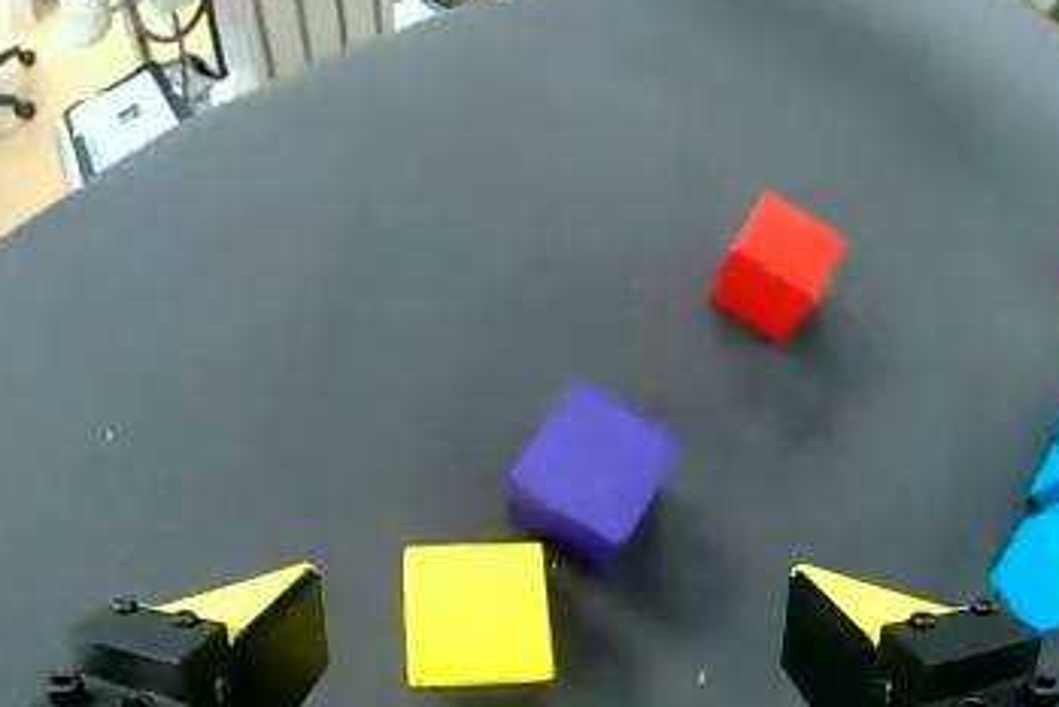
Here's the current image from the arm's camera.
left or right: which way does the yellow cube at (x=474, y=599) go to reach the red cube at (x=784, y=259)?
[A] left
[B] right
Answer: B
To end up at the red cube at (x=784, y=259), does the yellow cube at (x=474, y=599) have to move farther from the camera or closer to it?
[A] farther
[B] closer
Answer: A
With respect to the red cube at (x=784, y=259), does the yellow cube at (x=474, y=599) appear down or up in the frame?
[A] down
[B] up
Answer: A
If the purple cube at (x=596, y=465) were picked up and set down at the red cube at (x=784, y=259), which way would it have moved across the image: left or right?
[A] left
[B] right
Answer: B
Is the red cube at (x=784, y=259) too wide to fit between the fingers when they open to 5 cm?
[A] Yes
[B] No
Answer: B
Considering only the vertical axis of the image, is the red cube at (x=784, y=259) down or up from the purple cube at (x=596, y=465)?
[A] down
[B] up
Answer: B
